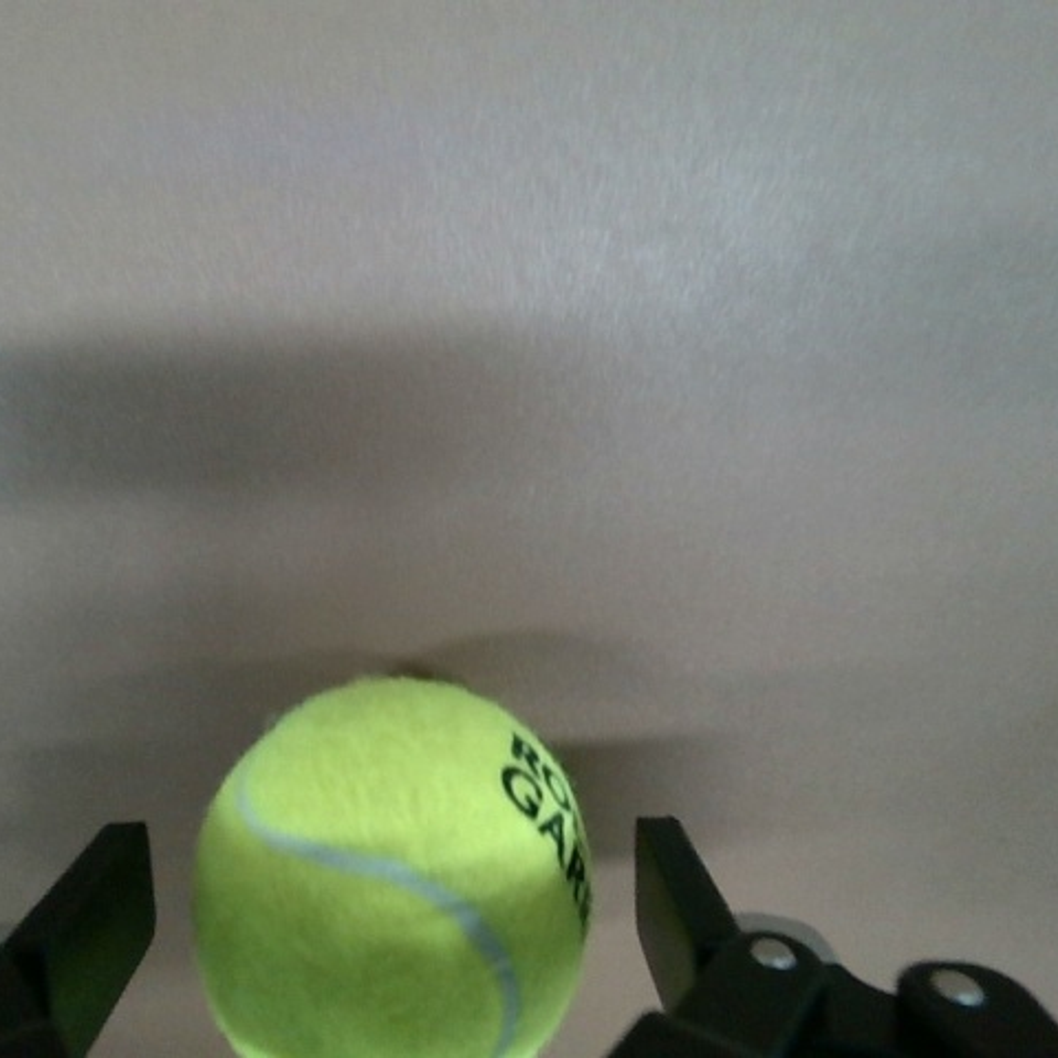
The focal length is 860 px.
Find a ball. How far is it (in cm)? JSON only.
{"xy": [397, 871], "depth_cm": 11.6}
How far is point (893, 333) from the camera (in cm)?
15.1
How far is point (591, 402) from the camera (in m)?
0.153
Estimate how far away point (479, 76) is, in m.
0.140
